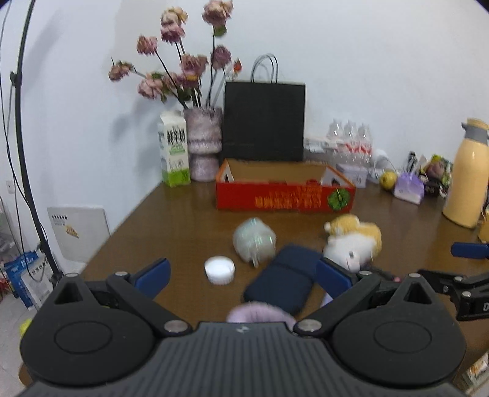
Q: How wide is the small white round lid where the fingers would close on it? (in mm) Roughly is fine. Just the number.
A: 42
Q: What depth does the camera see the small white round lid at? (in mm) Roughly is fine. Just the number.
A: 311
Q: What's the camera depth reading for the brown wooden table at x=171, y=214? (in mm) Roughly is fine. Just the number.
A: 518
Q: Which one is less deep in the scene, the red open cardboard box or the pale shiny crumpled ball?
A: pale shiny crumpled ball
